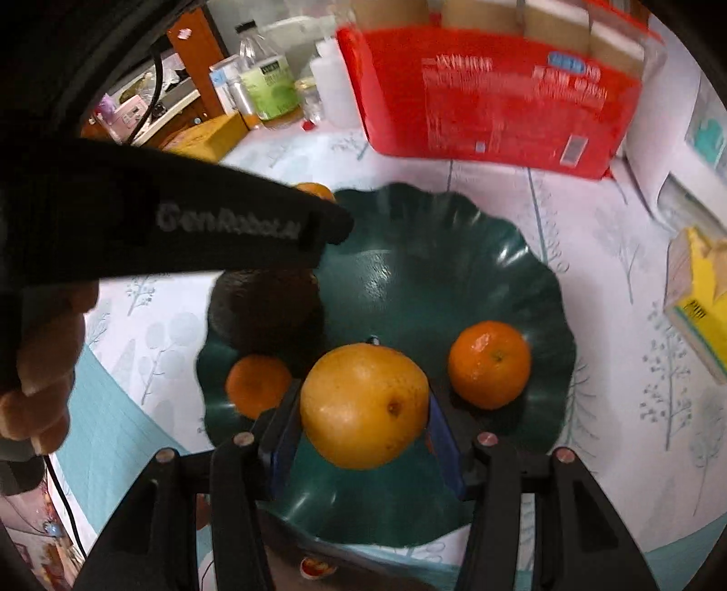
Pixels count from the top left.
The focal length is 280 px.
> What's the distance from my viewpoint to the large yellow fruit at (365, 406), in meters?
About 0.085 meters.
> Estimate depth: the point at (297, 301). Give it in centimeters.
About 15.5 centimeters.
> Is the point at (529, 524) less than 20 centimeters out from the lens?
Yes.
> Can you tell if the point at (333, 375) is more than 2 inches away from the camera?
Yes.
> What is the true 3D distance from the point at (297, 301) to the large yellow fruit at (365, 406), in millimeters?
About 88 millimeters.
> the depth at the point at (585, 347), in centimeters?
About 14.6 centimeters.
